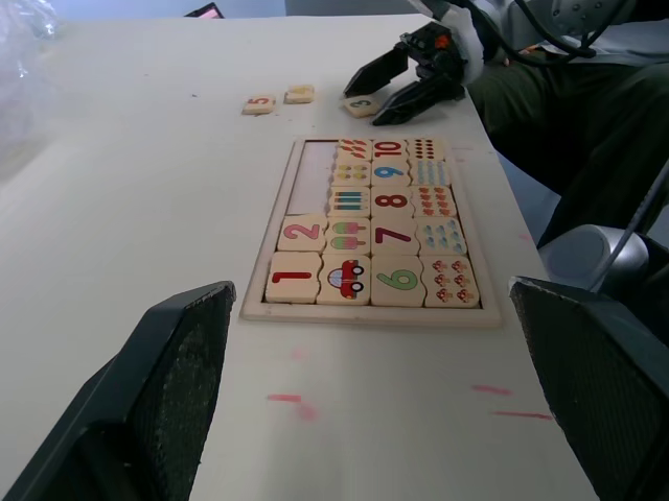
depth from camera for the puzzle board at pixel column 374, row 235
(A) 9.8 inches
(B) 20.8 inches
(A)
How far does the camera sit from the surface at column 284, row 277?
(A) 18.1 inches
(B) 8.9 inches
(B)
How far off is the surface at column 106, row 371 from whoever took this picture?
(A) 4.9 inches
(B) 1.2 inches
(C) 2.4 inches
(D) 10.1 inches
(C)
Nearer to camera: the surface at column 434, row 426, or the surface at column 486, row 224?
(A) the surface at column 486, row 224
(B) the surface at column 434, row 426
(B)
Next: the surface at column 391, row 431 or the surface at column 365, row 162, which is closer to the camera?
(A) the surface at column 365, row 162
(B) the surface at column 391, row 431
(B)
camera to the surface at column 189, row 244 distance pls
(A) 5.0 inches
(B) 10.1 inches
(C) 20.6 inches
(B)
